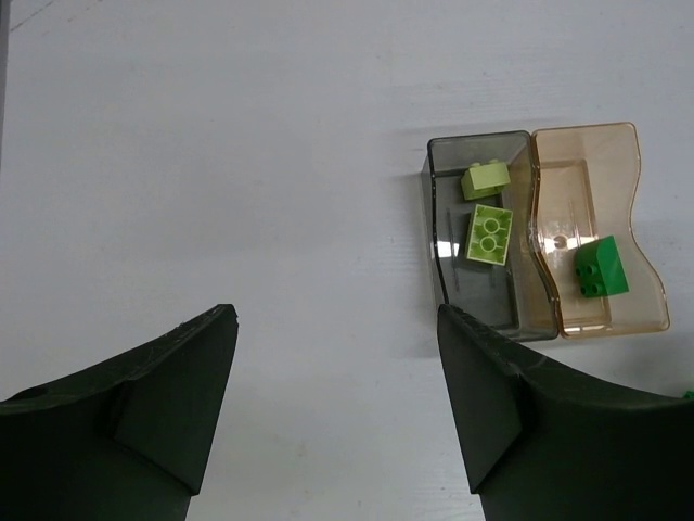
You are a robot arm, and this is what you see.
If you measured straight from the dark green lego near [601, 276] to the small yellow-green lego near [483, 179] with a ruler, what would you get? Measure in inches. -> 4.8 inches
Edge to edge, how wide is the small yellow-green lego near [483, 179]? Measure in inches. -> 1.5 inches
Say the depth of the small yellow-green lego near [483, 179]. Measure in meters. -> 0.352 meters
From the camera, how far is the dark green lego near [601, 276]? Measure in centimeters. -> 33.9 centimeters
